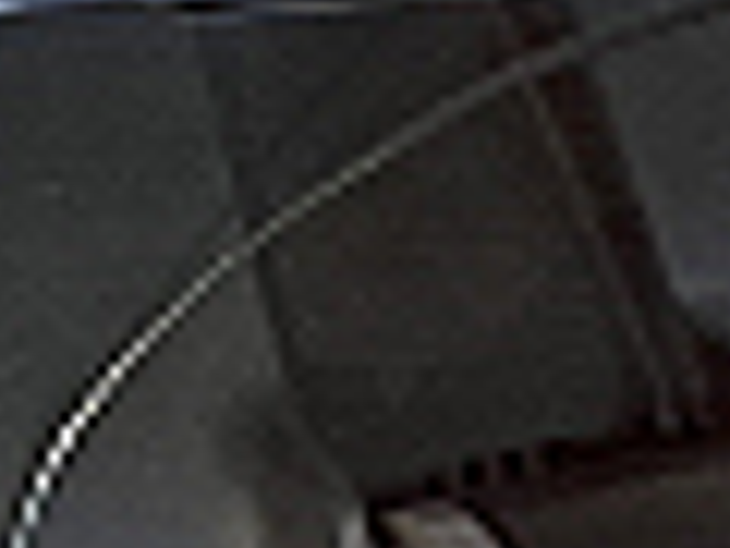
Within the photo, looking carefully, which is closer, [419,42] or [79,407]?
[79,407]

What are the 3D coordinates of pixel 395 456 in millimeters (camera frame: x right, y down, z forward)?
(12, 79, 473)

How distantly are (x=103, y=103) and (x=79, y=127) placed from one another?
0.016 meters

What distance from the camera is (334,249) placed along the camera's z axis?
1.670 ft

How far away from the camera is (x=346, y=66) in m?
0.559

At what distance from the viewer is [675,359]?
1.721 feet

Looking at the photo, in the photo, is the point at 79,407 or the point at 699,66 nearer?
the point at 79,407

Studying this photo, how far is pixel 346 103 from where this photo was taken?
1.801 ft

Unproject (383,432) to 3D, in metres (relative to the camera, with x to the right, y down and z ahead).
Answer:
(0.007, 0.069, 0.476)

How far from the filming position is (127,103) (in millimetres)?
462

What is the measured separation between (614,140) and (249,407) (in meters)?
0.231

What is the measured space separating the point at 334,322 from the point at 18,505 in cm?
16.6

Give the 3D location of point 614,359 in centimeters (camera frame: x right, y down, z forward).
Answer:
(11.5, 4.1, 53.1)

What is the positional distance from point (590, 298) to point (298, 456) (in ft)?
0.609

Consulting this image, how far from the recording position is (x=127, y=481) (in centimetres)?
40.7

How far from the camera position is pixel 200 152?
1.528ft

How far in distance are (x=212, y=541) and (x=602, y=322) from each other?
8.89 inches

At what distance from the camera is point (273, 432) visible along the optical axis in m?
0.433

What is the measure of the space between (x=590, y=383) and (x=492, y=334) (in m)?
0.051

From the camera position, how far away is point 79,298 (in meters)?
0.425
